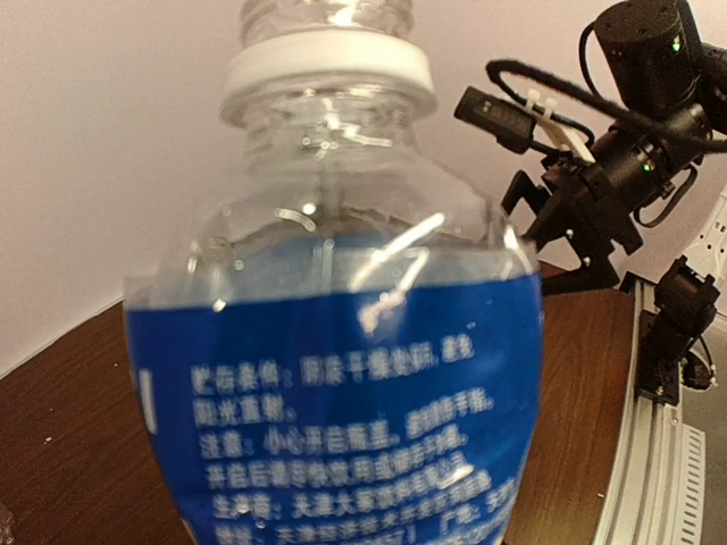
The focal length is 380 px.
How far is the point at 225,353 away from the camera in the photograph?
43 millimetres

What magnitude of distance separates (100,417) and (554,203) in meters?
0.495

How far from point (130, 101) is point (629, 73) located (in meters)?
0.614

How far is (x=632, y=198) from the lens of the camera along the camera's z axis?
8.16 inches

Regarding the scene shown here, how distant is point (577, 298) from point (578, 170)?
0.441m

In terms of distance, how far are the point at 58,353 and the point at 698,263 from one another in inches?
34.33

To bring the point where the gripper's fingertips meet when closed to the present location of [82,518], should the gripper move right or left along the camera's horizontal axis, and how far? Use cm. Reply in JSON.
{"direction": "left", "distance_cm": 28.7}

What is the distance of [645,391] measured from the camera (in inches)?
15.46

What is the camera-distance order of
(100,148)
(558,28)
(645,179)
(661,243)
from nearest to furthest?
(645,179) < (100,148) < (558,28) < (661,243)

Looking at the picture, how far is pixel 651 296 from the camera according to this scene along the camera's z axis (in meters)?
0.578

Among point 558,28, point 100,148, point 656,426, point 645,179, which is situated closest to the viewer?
point 645,179

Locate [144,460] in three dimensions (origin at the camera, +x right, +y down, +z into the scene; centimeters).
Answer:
(-23.7, 18.2, 31.9)

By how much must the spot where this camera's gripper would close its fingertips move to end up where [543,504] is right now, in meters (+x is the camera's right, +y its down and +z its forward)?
(0.161, 0.157, 0.206)

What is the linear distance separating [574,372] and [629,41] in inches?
15.64

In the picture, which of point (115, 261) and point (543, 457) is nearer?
point (543, 457)

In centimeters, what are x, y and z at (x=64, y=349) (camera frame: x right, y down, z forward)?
(-45.7, 9.5, 43.2)

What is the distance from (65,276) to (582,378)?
749mm

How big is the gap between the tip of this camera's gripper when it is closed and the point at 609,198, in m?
0.197

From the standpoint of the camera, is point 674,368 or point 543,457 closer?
point 543,457

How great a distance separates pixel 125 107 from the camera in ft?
1.481

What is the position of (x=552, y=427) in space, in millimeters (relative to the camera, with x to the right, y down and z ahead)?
(199, 159, 373)

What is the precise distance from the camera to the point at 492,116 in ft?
0.711

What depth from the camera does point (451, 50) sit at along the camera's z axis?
62.1cm

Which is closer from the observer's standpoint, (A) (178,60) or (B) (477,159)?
(A) (178,60)

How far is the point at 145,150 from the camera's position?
0.509 metres

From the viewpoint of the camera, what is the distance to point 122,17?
381 mm

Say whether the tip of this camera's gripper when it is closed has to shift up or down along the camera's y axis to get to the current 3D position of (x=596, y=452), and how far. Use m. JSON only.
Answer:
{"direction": "down", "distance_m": 0.129}
